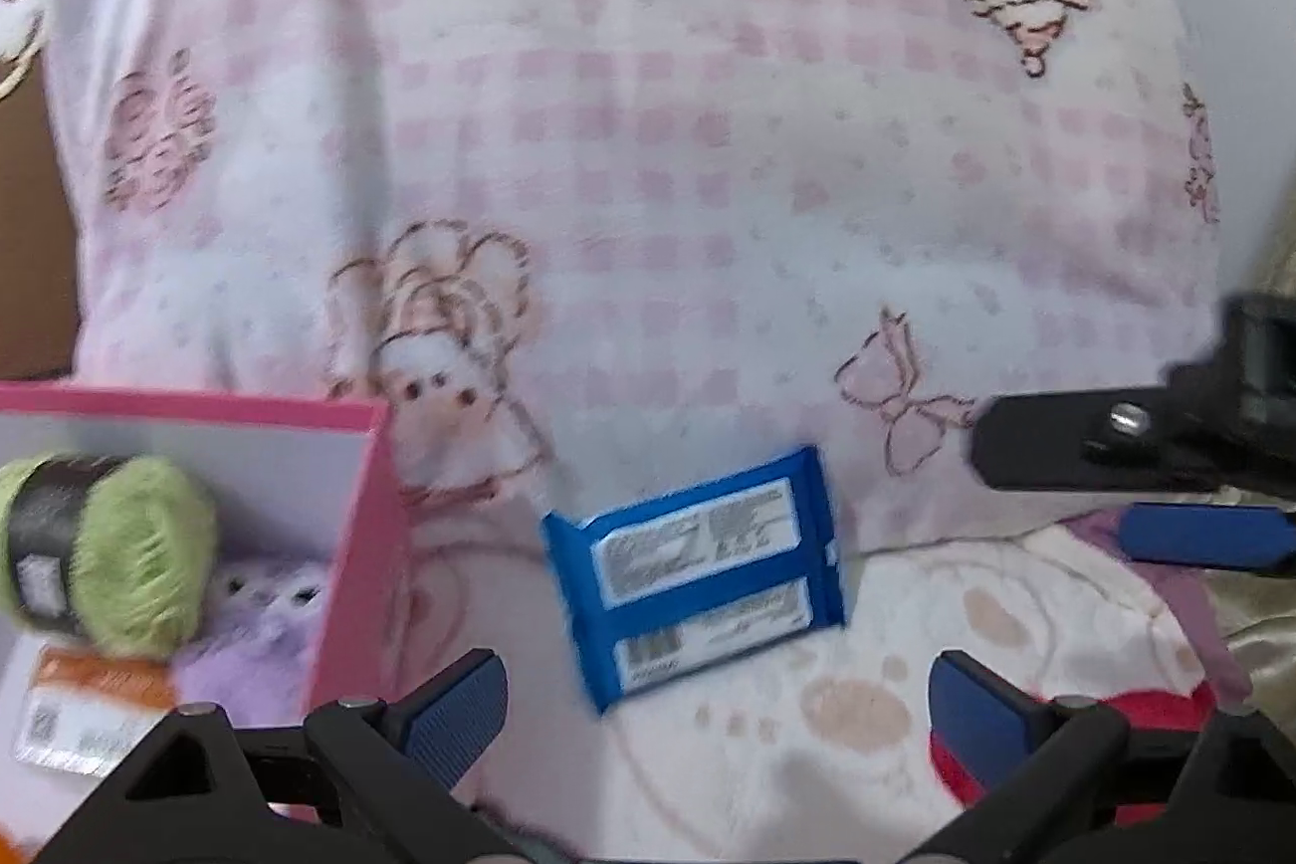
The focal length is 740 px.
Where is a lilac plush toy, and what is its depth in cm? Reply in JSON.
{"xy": [247, 664], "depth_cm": 22.4}
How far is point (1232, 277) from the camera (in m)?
0.59
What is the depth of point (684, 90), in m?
0.28
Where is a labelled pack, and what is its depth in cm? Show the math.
Location: (679, 583)
Endpoints: (680, 491), (725, 660)
Apparent span = √((725 - 680)² + (660 - 491)²) = 175 px
True span ≈ 7.5 cm
Depth = focal length · true span / apparent span = 740 · 7.5 / 175 = 31.7 cm
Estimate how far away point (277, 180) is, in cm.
25.4
